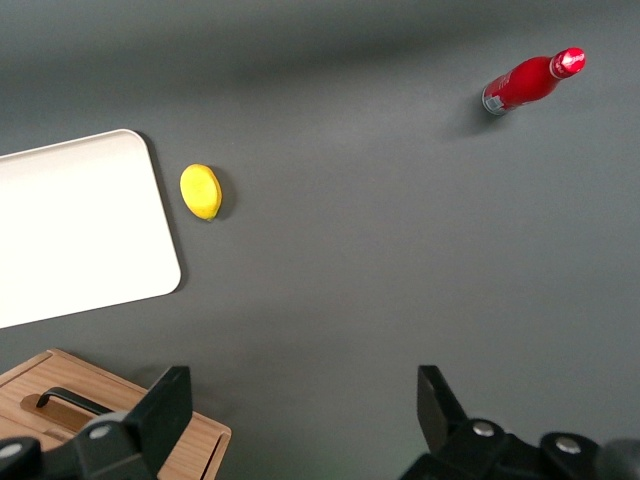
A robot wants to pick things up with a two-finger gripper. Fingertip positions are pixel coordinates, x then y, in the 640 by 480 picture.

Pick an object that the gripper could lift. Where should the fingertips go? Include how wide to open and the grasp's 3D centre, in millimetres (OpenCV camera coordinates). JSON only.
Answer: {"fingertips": [[202, 163], [207, 220]], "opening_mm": 90, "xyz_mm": [-187, -76, 603]}

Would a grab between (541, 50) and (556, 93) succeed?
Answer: Yes

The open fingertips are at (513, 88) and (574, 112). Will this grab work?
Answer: No

